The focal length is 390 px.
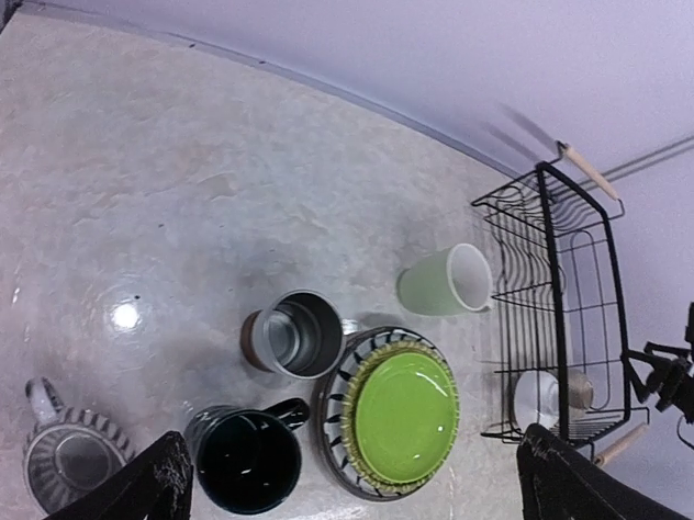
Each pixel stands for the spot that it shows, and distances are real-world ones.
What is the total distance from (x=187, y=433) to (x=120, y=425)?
2.53 inches

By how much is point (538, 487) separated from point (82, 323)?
36.0cm

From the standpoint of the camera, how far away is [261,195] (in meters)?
0.431

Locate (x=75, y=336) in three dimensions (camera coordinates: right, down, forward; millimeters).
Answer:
(-245, 68, 286)

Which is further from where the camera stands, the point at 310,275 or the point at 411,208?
the point at 411,208

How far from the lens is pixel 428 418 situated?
43.3cm

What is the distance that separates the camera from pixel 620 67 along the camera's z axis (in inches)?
18.18

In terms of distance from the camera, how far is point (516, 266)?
2.259ft

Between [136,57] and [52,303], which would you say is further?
[136,57]

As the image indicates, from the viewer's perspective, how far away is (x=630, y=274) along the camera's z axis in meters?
0.729

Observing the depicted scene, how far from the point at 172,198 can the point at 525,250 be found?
64.5 cm

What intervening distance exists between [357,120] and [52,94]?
0.414m

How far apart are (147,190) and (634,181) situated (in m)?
0.978

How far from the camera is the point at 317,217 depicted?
466 mm

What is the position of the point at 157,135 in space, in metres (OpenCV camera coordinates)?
(-0.208, -0.137, 0.376)

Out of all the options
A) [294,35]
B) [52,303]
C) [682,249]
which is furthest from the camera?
[682,249]

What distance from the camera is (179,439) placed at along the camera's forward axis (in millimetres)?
91

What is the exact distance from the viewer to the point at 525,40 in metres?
0.448

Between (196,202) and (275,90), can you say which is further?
(275,90)

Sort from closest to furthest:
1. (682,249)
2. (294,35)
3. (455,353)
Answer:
(294,35), (455,353), (682,249)

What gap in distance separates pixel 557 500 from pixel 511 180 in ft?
2.587

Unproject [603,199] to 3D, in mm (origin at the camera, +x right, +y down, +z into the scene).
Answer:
(632, -151, 806)

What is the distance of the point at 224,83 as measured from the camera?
43.8cm
